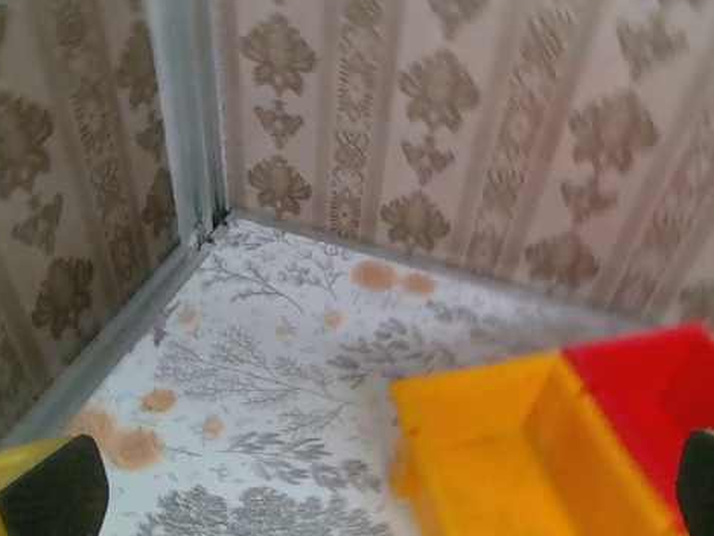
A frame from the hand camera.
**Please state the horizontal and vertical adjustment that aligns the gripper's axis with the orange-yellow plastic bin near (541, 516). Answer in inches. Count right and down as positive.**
(4, 10)

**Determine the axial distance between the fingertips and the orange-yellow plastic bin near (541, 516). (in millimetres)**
198

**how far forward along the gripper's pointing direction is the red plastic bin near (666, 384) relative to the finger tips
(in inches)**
11

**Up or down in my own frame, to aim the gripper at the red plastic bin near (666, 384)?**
down

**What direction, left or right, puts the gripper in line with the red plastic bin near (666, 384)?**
right

